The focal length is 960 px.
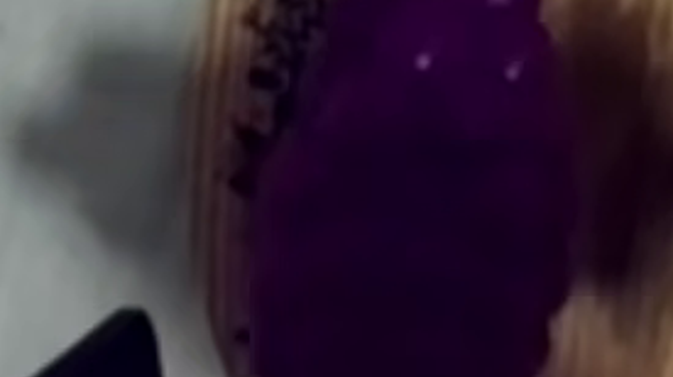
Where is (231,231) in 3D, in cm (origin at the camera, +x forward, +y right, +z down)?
(21.9, -2.4, 1.0)

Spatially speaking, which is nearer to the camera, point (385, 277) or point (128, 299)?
point (385, 277)

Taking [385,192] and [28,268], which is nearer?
[385,192]

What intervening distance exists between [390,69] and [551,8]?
0.06 meters

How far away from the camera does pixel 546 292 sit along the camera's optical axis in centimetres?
17.1

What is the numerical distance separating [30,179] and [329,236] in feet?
0.35

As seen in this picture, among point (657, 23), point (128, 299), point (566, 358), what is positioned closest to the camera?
point (657, 23)

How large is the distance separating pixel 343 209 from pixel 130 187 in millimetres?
86

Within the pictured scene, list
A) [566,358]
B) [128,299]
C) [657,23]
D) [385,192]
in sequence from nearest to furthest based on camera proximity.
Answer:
[385,192], [657,23], [566,358], [128,299]

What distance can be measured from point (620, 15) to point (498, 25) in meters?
0.04

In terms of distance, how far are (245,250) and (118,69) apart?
54mm

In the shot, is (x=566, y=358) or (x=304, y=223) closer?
(x=304, y=223)

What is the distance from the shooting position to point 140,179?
0.23 m

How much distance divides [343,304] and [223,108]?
0.06m

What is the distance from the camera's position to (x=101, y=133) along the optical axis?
0.23 m

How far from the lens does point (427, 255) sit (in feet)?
0.54

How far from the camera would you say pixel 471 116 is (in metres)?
0.16

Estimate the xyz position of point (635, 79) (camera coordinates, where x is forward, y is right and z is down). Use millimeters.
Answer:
(200, 65, -24)

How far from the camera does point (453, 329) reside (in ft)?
0.55

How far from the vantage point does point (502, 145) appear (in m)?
0.16

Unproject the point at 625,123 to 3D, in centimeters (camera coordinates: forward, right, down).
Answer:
(20.3, 6.3, -1.4)

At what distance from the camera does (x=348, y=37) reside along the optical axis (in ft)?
0.55

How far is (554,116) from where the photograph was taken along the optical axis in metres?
0.17
